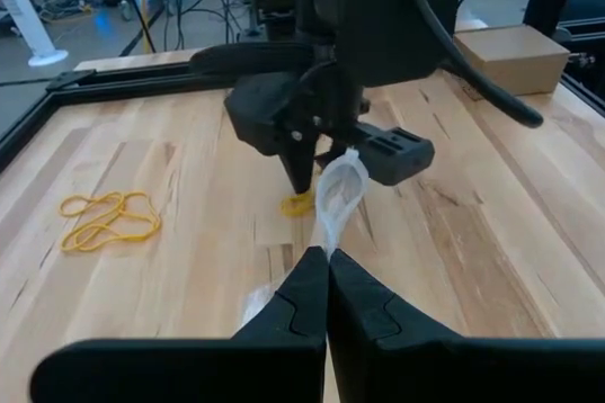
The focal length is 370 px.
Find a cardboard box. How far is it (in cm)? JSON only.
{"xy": [518, 57], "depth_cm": 42.8}
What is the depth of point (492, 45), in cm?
46.0
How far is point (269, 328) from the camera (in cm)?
6.0
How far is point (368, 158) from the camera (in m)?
0.265
